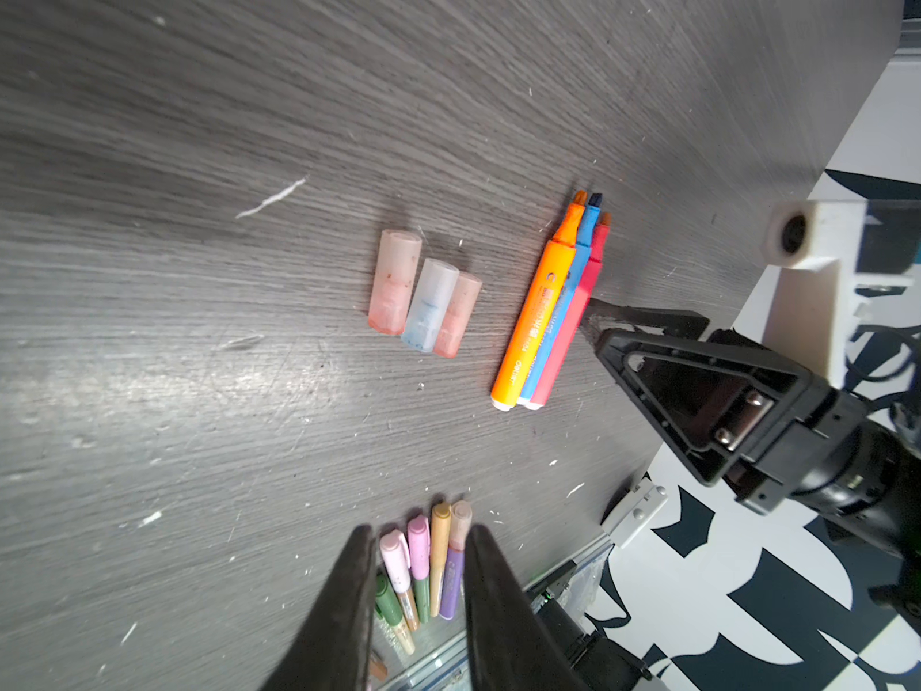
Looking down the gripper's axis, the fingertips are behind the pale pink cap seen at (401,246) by 7.9 cm.
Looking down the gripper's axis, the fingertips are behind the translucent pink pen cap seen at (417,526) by 10.5 cm.
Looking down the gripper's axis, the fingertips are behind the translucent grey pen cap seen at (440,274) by 8.8 cm.
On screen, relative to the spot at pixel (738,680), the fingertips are higher.
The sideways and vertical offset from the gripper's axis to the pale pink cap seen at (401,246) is 0.4 cm to the left and 5.0 cm up.
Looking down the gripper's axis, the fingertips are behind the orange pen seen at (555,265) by 13.7 cm.
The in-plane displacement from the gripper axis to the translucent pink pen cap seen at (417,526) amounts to 0.2 cm to the right and 12.6 cm down.
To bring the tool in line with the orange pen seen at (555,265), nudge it right.
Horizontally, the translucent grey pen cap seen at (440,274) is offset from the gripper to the right.
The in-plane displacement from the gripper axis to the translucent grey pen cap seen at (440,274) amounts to 1.1 cm to the right and 3.6 cm up.
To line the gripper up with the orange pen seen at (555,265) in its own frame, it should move 7.6 cm to the right and 2.4 cm up.
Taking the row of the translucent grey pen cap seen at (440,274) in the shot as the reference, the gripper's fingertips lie below it.
